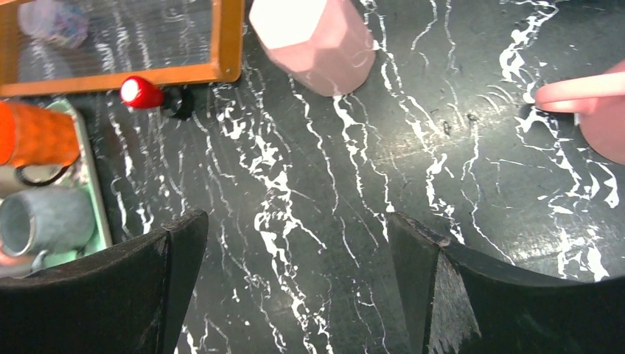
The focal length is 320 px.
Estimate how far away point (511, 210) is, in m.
0.269
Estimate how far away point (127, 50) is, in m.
0.450
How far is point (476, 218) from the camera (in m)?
0.280
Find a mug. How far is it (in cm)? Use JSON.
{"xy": [46, 214], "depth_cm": 40.3}
